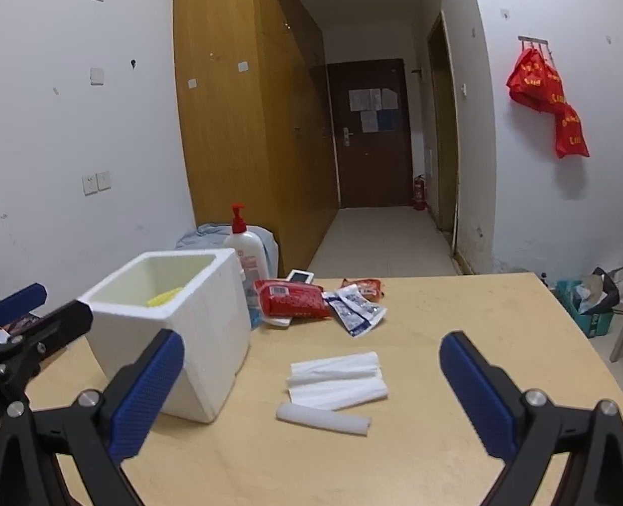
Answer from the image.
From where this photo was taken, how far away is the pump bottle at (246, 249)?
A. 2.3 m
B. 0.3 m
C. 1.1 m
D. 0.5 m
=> D
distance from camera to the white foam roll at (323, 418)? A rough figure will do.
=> 0.3 m
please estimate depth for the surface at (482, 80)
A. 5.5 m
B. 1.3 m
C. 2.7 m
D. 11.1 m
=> B
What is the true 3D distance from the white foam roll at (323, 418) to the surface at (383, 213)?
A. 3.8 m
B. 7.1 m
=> A
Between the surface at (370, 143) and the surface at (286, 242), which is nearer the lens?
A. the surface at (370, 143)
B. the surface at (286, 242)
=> B
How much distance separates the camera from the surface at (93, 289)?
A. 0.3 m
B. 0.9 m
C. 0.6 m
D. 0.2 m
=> A
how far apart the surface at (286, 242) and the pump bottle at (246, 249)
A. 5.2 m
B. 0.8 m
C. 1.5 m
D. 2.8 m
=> C
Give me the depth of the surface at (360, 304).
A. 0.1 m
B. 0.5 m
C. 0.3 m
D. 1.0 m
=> B
